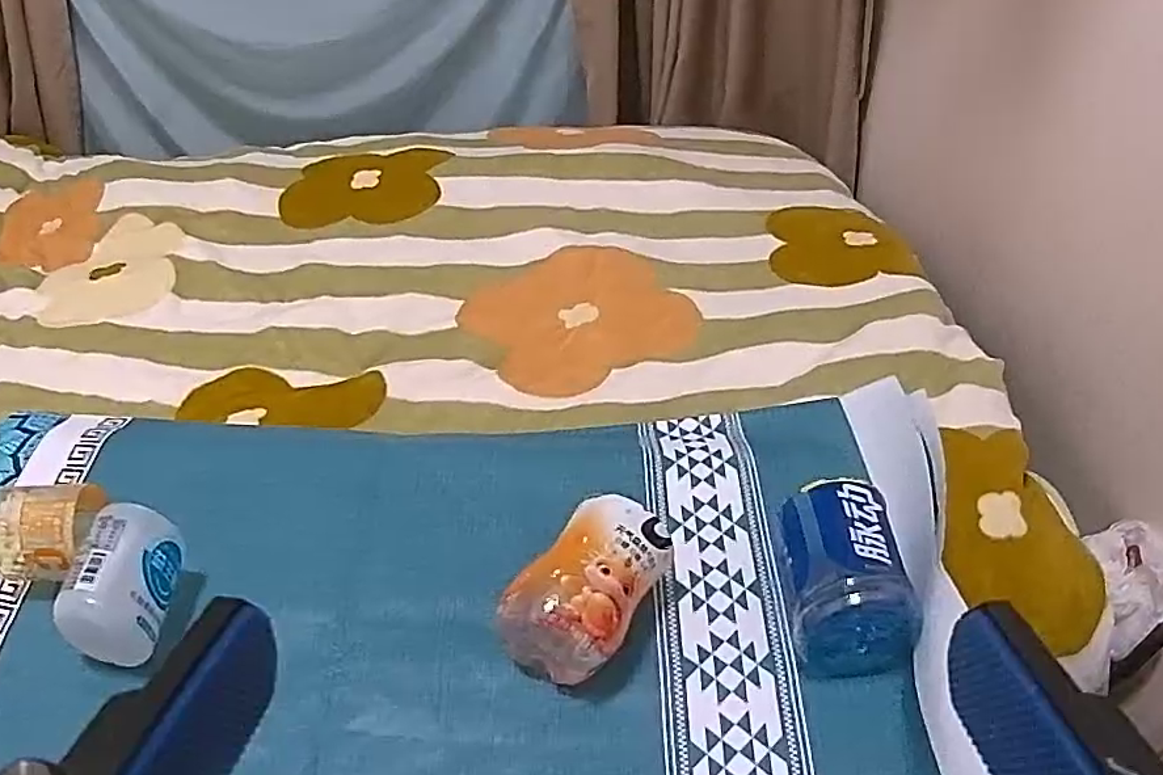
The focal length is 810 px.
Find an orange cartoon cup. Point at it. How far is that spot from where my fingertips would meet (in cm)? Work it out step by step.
Where the fingertips would meet: pixel (614, 599), depth ≈ 12.9 cm
Orange cartoon cup: pixel (590, 592), depth ≈ 36.2 cm
Forward = object depth − fingertip depth = 36.2 − 12.9 = 23.3 cm
Right of the fingertips ≈ -0.9 cm
Down from the fingertips ≈ 6.2 cm
Distance = √(forward² + right² + down²) = √(23.3² + (-0.9)² + 6.2²) = 24.1 cm
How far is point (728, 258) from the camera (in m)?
1.047
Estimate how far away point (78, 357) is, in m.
0.874
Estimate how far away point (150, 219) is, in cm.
110.9
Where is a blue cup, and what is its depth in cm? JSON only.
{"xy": [846, 578], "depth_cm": 36.3}
